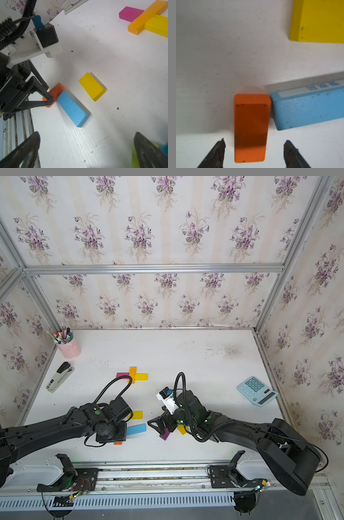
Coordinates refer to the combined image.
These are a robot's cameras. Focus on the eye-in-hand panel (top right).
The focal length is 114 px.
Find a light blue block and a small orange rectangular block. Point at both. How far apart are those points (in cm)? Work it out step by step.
Light blue block: pixel (322, 104), depth ≈ 9.6 cm
Small orange rectangular block: pixel (250, 128), depth ≈ 9.4 cm
Offset across the image ≈ 6.3 cm
Depth offset = 9.6 - 9.4 = 0.2 cm
Straight-line distance = √(offset across the image² + depth offset²) = √(6.3² + 0.2²) = 6.3 cm
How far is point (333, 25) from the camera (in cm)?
7.5
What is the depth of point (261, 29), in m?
0.083
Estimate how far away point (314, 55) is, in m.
0.093
